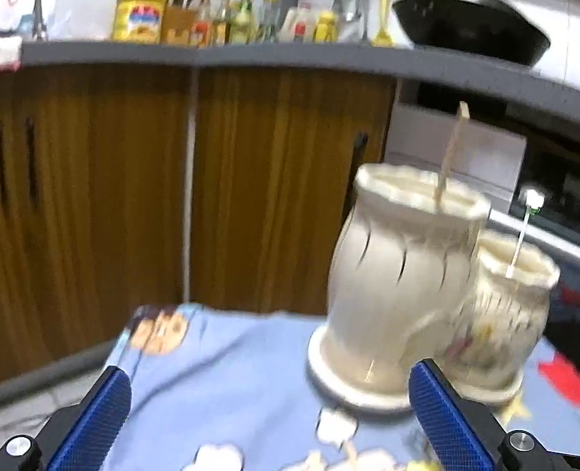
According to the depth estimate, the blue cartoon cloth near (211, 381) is 23.2 centimetres from the camera.
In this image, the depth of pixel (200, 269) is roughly 90.1 centimetres.
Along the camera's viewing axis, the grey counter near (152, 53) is 63.2 centimetres out.
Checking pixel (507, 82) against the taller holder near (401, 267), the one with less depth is the taller holder near (401, 267).
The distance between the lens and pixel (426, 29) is 61.5 centimetres.
